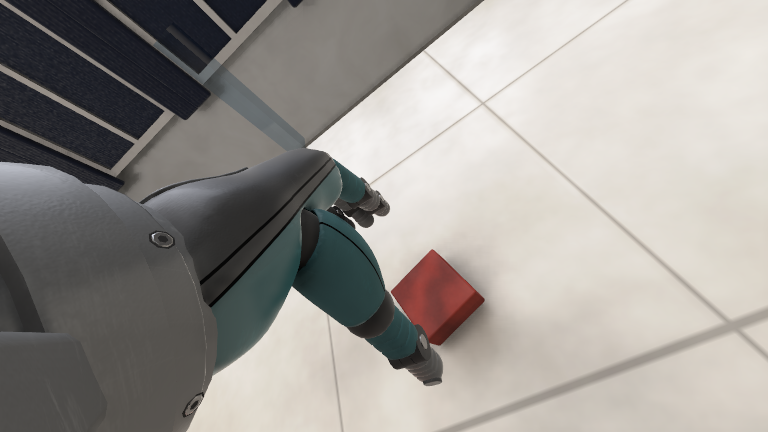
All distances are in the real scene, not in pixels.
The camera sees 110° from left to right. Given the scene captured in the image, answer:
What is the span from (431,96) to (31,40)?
96.05 inches

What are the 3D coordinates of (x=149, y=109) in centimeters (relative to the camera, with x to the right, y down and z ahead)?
(-163.7, -74.4, 189.2)

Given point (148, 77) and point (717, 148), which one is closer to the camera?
point (717, 148)

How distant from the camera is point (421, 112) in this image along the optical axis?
42.1 centimetres

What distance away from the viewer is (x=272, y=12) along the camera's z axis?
178.2 centimetres

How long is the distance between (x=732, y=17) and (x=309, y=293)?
41.8cm

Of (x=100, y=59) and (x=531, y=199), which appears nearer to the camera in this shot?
(x=531, y=199)

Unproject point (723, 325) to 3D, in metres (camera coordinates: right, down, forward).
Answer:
(0.205, 0.066, 0.163)

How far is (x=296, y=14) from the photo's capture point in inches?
71.71

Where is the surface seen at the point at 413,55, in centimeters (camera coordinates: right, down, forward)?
(23.8, -129.4, 218.6)

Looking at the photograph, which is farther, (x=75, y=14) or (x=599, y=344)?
(x=75, y=14)

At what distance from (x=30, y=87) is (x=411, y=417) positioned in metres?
2.765

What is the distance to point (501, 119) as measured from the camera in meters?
0.329

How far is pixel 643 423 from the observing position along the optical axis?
163 millimetres

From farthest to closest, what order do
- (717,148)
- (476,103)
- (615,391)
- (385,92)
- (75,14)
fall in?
(75,14)
(385,92)
(476,103)
(717,148)
(615,391)

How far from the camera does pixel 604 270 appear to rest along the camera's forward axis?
0.207 metres

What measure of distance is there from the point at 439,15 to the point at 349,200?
8.014 feet

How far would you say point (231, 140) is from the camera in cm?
231.5

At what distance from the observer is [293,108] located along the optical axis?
2257mm

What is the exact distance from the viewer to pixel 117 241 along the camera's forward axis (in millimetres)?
40

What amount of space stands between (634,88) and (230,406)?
582mm

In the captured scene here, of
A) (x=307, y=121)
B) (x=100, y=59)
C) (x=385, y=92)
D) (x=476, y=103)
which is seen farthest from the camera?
(x=307, y=121)

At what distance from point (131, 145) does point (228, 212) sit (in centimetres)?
275.1
